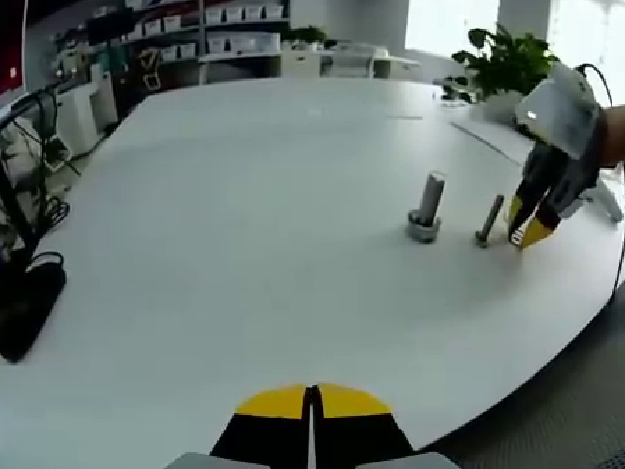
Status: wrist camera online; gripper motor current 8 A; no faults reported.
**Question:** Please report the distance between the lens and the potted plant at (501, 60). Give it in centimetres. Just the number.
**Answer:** 70.8

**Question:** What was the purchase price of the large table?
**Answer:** The photo cannot show that.

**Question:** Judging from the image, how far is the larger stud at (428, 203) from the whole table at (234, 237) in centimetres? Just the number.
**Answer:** 18.8

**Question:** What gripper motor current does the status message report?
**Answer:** 8 A.

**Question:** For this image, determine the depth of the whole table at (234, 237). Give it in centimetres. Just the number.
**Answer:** 27.9

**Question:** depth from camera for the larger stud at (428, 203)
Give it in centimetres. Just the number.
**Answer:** 26.3

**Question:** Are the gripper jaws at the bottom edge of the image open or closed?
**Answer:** Closed.

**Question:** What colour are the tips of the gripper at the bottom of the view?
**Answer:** Yellow.

